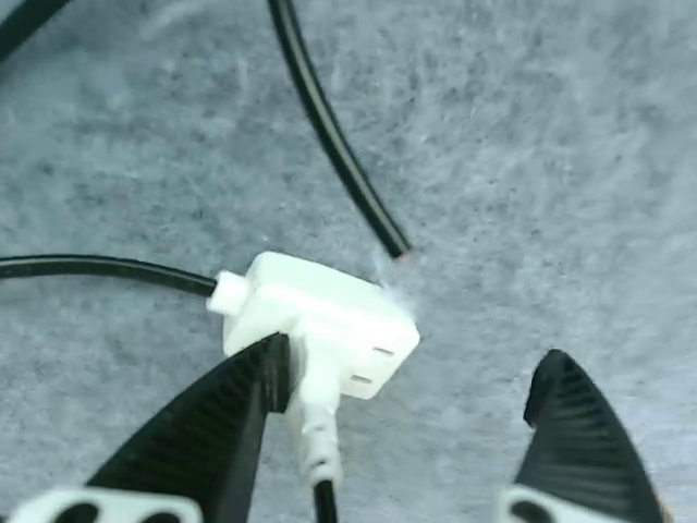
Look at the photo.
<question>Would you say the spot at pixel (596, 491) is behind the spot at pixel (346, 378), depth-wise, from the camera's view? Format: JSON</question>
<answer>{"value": false}</answer>
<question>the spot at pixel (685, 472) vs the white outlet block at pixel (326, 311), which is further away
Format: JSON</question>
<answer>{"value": "spot at pixel (685, 472)"}</answer>
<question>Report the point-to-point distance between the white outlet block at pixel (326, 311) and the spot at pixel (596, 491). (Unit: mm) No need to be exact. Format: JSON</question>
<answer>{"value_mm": 84}</answer>
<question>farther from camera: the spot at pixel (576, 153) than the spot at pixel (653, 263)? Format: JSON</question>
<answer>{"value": false}</answer>
